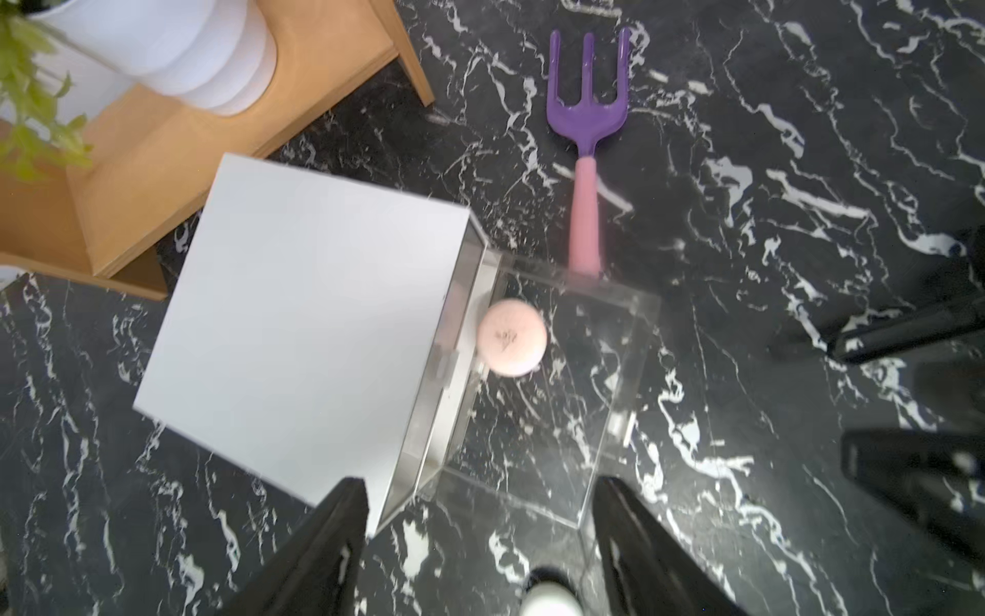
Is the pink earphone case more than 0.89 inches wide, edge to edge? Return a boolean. True
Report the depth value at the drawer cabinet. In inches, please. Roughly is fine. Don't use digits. Seven inches
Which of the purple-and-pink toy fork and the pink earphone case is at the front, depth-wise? The pink earphone case
